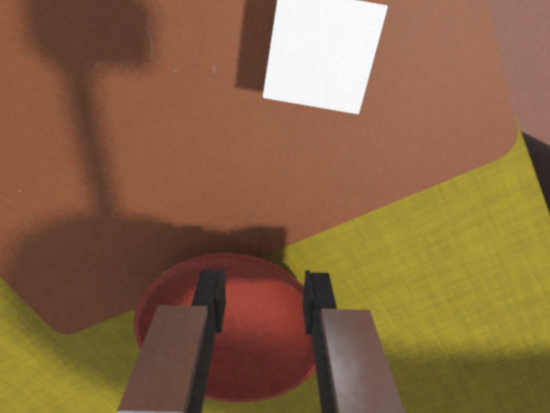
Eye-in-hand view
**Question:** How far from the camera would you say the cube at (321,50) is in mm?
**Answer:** 142

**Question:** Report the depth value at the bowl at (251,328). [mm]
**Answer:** 254

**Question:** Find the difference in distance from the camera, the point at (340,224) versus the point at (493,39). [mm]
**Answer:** 46

